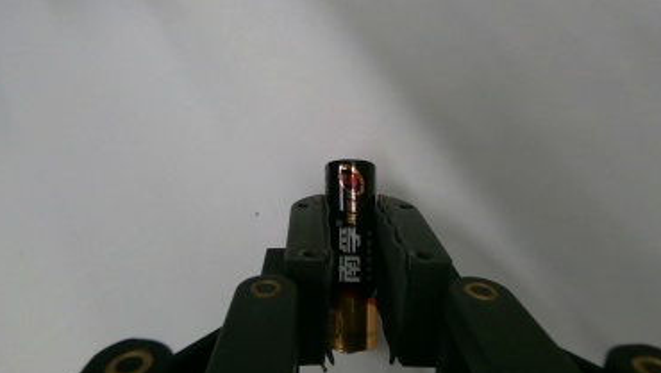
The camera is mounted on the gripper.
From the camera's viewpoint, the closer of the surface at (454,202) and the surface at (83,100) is the surface at (454,202).
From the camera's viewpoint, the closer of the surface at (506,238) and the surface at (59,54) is the surface at (506,238).
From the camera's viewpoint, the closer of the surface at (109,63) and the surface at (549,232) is the surface at (549,232).
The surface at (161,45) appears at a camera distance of 15.2 centimetres.
